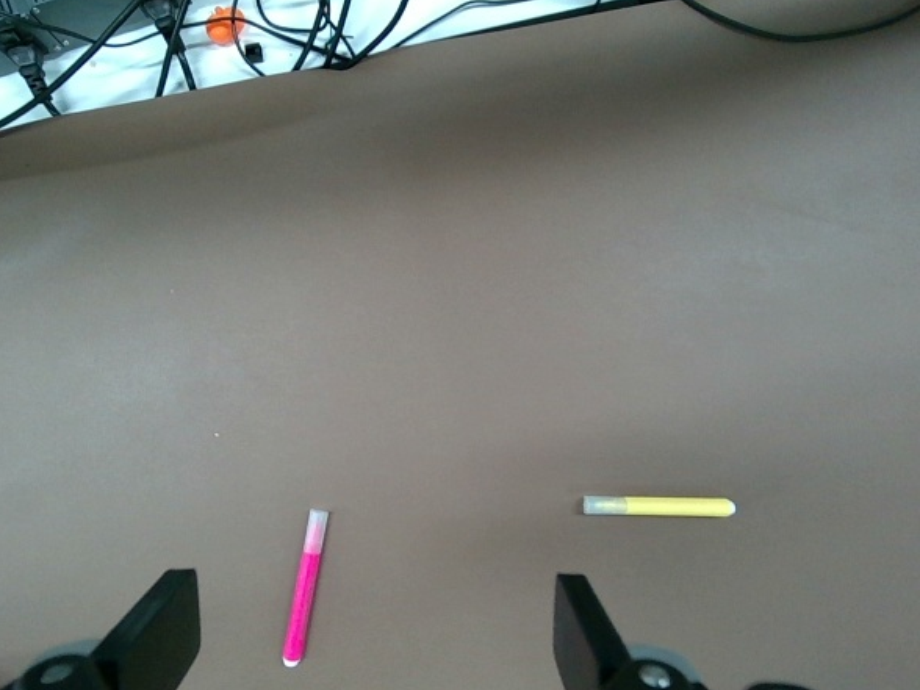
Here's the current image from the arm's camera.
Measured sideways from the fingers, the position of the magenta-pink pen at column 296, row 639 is 94 millimetres left.
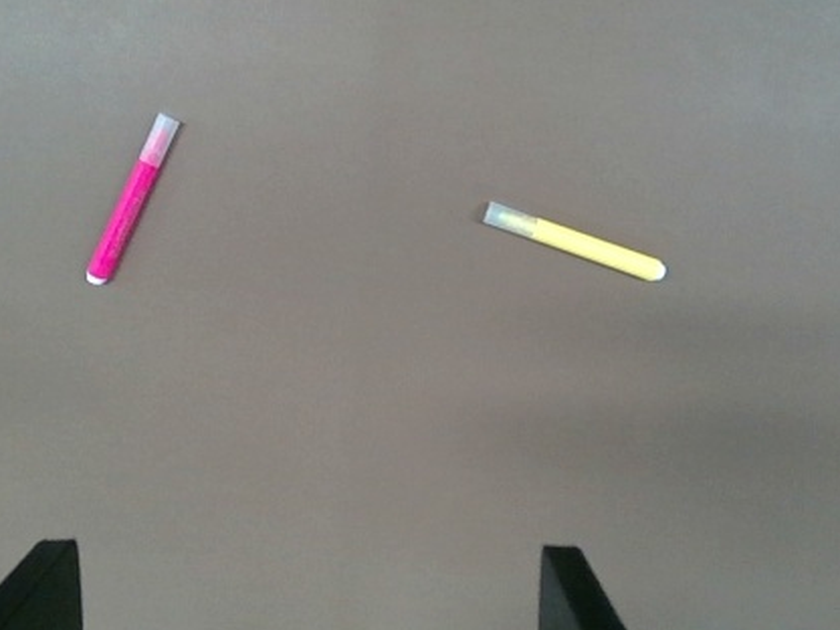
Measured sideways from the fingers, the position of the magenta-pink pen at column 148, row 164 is 143 millimetres left.
